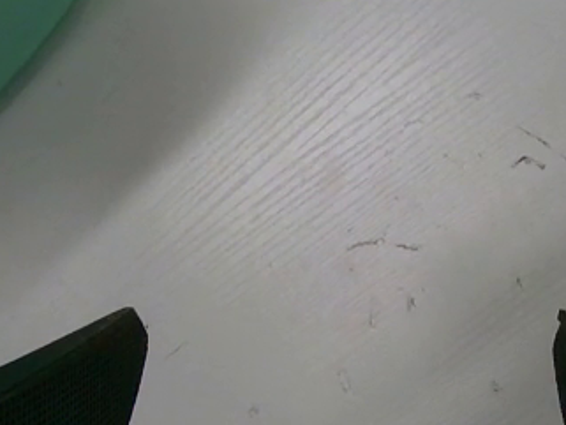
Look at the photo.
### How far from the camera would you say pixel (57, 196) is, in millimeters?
393 millimeters

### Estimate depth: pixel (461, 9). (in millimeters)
319 millimeters

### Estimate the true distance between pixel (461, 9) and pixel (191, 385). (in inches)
9.0 inches

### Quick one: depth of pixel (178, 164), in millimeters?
368 millimeters

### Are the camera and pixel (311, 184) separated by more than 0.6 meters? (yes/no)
no

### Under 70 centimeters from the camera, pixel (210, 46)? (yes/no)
yes

